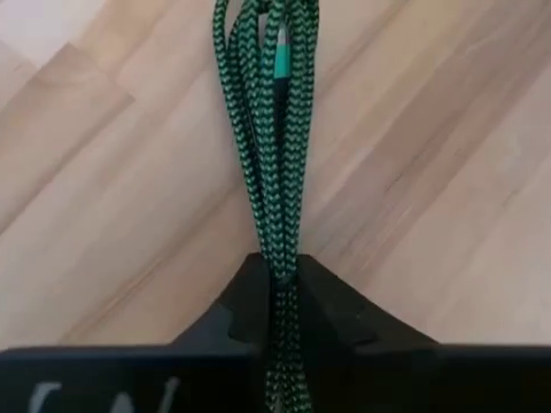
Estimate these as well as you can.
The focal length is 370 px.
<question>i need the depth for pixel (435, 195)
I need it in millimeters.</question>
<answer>119 millimeters</answer>
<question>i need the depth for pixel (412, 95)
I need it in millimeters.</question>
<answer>120 millimeters</answer>
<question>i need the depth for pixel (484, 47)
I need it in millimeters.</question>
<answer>125 millimeters</answer>
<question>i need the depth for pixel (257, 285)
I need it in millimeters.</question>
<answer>83 millimeters</answer>
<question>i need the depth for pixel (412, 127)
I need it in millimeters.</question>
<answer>120 millimeters</answer>
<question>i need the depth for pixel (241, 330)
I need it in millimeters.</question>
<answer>63 millimeters</answer>
